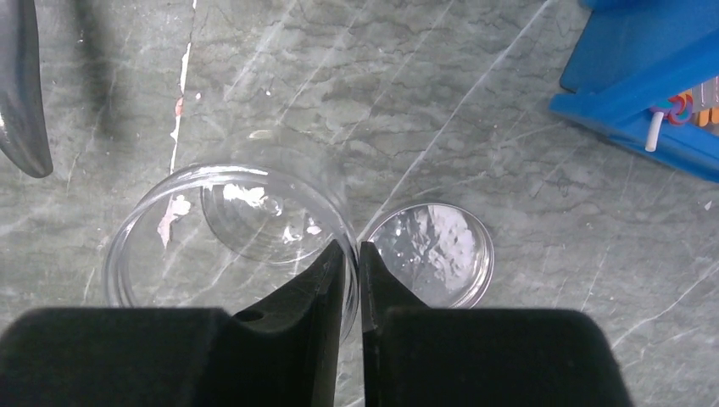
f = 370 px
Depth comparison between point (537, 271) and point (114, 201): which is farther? Point (537, 271).
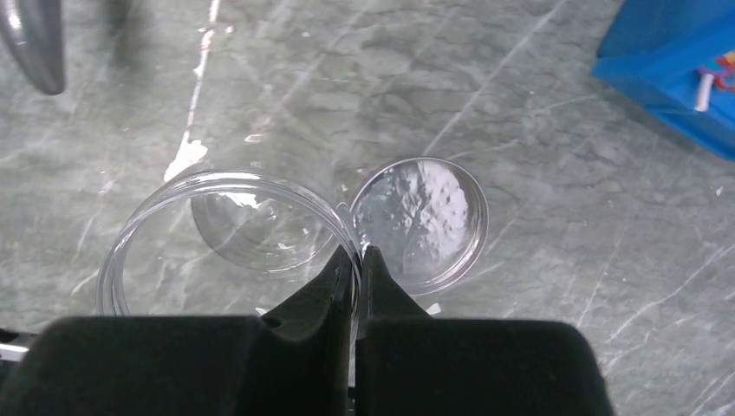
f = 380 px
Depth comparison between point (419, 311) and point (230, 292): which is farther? Point (230, 292).
